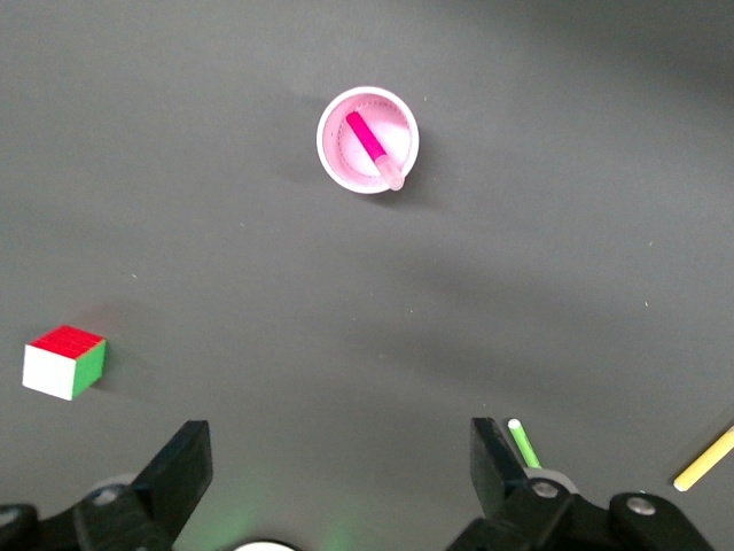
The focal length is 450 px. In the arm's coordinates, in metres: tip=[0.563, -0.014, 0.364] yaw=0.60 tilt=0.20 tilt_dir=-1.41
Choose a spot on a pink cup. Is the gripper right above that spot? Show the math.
Pink cup: pixel (385, 114)
Spot straight below the gripper: (387, 251)
Error right in the picture ~ 0.001 m
Error up in the picture ~ 0.148 m
Picture right, in the arm's axes = (cos(yaw), sin(yaw)) = (cos(0.60), sin(0.60)) = (0.825, 0.565)
Picture up, in the arm's axes = (-sin(yaw), cos(yaw)) = (-0.565, 0.825)
Move = error right * picture right + error up * picture up = 0.001 * (0.825, 0.565) + 0.148 * (-0.565, 0.825) = (-0.083, 0.123) m
Goal = tip + move = (0.563, -0.014) + (-0.083, 0.123) = (0.480, 0.109) m
Distance to move = sqrt((-0.083)**2 + 0.123**2) = 0.148 m
Lined up (within 0.02 m)? 0.148 >= 0.02, so no
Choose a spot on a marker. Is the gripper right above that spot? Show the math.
Marker: pixel (385, 165)
Spot straight below the gripper: (387, 251)
Error right in the picture ~ 0.004 m
Error up in the picture ~ 0.096 m
Picture right, in the arm's axes = (cos(yaw), sin(yaw)) = (cos(0.60), sin(0.60)) = (0.825, 0.565)
Picture up, in the arm's axes = (-sin(yaw), cos(yaw)) = (-0.565, 0.825)
Move = error right * picture right + error up * picture up = 0.004 * (0.825, 0.565) + 0.096 * (-0.565, 0.825) = (-0.051, 0.081) m
Goal = tip + move = (0.563, -0.014) + (-0.051, 0.081) = (0.512, 0.067) m
Distance to move = sqrt((-0.051)**2 + 0.081**2) = 0.096 m
Lined up (within 0.02 m)? 0.096 >= 0.02, so no
